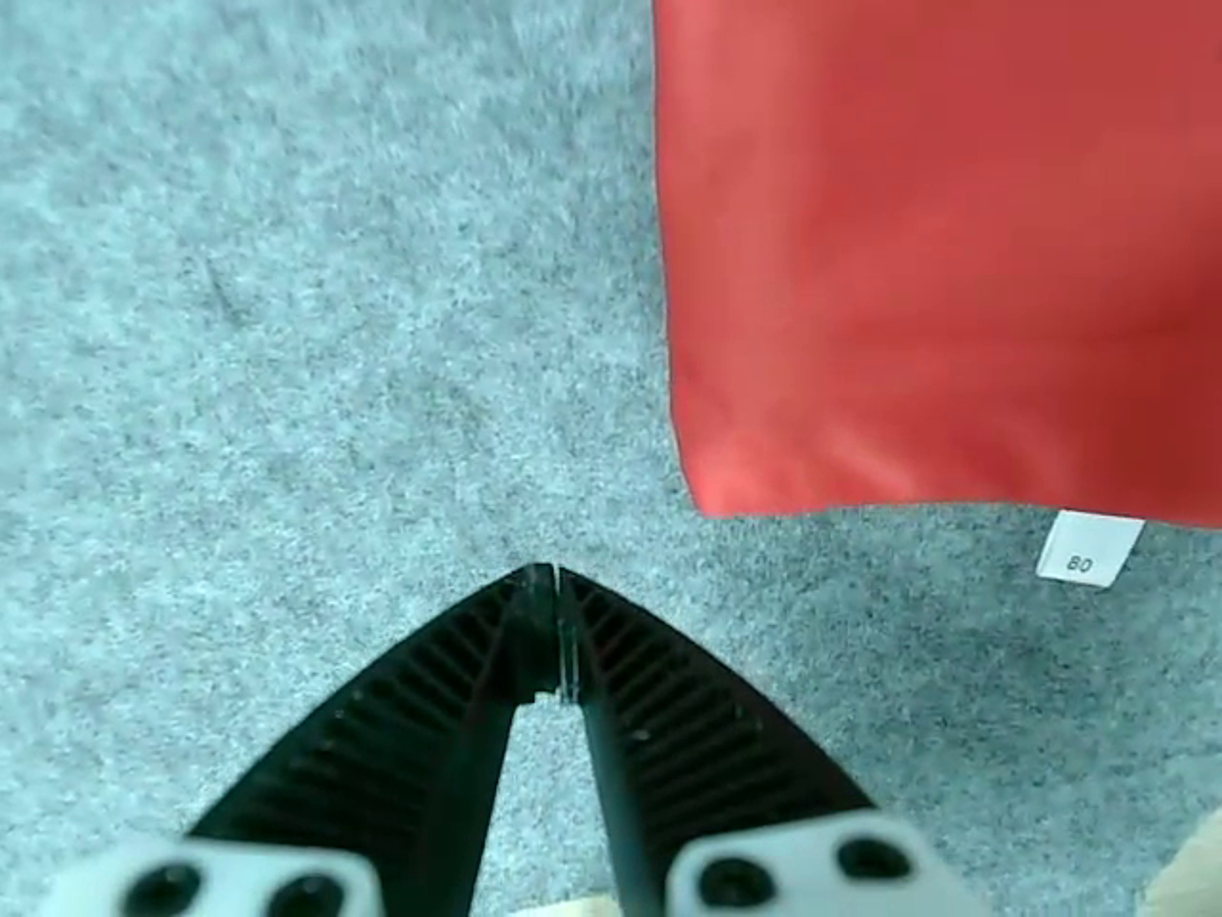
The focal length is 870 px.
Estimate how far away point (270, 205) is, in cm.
17.7
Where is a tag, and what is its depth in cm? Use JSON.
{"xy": [1089, 549], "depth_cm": 19.1}
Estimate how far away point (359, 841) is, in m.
0.08
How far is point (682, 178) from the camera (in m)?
0.16
